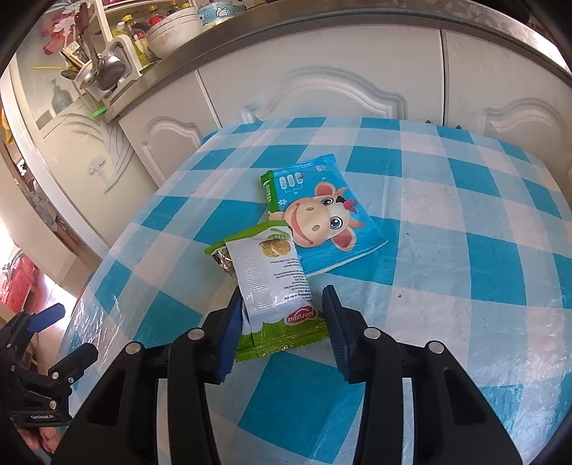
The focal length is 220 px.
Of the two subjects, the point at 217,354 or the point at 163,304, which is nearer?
the point at 217,354

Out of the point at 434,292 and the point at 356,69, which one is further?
the point at 356,69

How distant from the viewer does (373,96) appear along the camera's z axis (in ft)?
0.85

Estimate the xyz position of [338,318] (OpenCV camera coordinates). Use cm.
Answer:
(2.2, 3.6, 8.9)

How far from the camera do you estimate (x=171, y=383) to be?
0.05m

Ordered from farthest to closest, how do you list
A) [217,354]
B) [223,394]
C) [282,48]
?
[282,48]
[223,394]
[217,354]

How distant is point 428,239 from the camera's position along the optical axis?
135 millimetres

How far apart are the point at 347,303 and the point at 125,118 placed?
2.385 ft

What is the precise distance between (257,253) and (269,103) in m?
0.32

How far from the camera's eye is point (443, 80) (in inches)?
7.39

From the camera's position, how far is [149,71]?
0.956ft

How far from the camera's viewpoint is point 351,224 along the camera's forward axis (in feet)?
0.47

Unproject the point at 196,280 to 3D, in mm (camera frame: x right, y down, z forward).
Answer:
(-72, 35, 161)

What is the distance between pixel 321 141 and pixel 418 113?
16.6 centimetres

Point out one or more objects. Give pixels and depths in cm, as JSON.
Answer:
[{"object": "blue checked tablecloth", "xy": [446, 233], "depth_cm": 13.4}, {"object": "cartoon cow", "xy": [321, 214], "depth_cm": 15.3}]

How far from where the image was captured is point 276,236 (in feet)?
0.43

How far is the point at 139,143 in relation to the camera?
1.713 ft

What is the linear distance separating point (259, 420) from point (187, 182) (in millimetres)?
283
